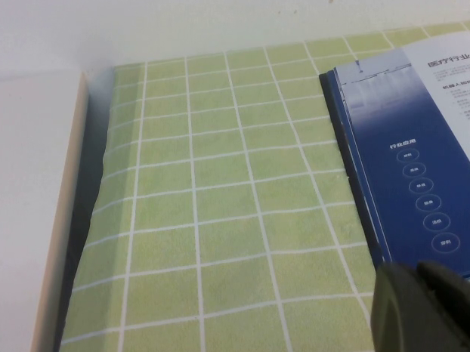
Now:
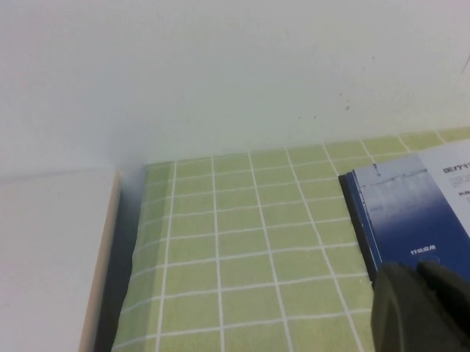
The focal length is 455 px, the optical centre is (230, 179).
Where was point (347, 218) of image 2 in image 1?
[327, 117]
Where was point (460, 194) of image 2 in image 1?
[444, 88]
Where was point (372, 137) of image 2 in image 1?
[355, 35]
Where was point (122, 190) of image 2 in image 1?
[89, 95]
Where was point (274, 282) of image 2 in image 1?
[250, 181]
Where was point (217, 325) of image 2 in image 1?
[192, 222]
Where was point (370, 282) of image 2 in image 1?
[347, 178]
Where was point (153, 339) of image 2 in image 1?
[126, 237]
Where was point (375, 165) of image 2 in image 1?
[357, 61]
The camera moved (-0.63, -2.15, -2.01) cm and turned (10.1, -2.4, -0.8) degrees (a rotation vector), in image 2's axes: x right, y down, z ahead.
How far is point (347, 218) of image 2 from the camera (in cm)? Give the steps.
In image 1: (327, 117)
Lens distortion: small
Without the rotation = (327, 117) rotated by (-10.1, 2.4, 0.8) degrees = (347, 199)
Disparity in y = 199 - 218 = -19 px
Pixels from centre = 199 - 179 = 20 px
Depth = (focal length * move down - pixels from centre * move ahead) / disparity = (455 * (-2.15) - 20 * (-2.01)) / (-19) = (-978.25 - (-40.2)) / (-19) = -938.05 / (-19) = 49.4 cm
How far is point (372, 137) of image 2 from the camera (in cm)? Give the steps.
In image 1: (355, 35)
Lens distortion: small
Without the rotation = (355, 35) rotated by (-10.1, 2.4, 0.8) degrees = (372, 120)
Disparity in y = 120 - 137 = -17 px
Pixels from centre = 120 - 179 = -59 px
Depth = (focal length * move down - pixels from centre * move ahead) / disparity = (455 * (-2.15) - (-59) * (-2.01)) / (-17) = (-978.25 - 118.59) / (-17) = -1096.84 / (-17) = 64.5 cm
